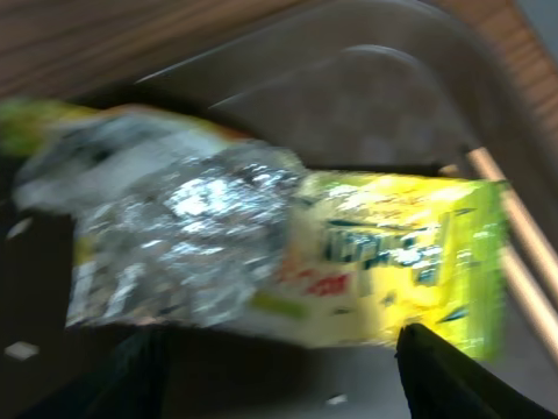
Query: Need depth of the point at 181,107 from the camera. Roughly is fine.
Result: Roughly 12 centimeters from the viewpoint.
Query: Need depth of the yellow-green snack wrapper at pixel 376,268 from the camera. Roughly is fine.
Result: Roughly 11 centimeters from the viewpoint.
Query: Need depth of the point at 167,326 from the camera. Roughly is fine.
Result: Roughly 11 centimeters from the viewpoint.
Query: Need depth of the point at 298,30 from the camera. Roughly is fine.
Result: Roughly 14 centimeters from the viewpoint.
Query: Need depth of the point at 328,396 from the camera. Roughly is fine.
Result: Roughly 11 centimeters from the viewpoint.
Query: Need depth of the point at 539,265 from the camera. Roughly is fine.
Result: Roughly 13 centimeters from the viewpoint.
